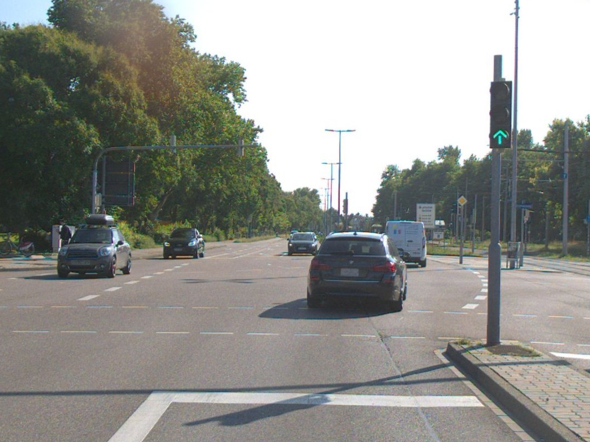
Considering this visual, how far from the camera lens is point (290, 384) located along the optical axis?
875cm

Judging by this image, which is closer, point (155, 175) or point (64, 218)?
point (64, 218)

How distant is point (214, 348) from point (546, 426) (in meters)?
5.24

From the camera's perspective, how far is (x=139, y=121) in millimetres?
47290

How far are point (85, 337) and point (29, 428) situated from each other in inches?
224

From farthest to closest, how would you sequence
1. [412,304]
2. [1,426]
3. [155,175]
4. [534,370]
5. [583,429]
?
[155,175] > [412,304] > [534,370] > [1,426] > [583,429]

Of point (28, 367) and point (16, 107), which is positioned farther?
point (16, 107)

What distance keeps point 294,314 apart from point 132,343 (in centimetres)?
471

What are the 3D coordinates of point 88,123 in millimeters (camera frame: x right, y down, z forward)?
(-12376, -5586, 53268)

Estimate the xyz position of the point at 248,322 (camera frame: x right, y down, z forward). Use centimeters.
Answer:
(-76, 158, 1453)

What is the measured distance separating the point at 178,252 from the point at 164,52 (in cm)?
1274

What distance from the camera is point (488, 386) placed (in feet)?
28.8

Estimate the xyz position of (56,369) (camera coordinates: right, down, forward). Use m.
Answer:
(-2.55, 1.53, 9.54)

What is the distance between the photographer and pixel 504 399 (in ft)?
26.4

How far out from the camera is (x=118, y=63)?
158 feet

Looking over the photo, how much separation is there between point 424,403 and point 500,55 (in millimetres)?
5090

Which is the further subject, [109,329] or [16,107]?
[16,107]

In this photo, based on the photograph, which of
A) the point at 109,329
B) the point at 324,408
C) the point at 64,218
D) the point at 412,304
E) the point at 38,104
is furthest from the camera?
the point at 64,218

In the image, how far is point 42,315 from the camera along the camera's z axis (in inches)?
602

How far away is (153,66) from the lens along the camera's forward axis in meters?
54.1

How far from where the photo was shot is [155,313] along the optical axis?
52.0ft

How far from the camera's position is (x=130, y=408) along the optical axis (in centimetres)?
759

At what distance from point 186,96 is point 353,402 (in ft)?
158
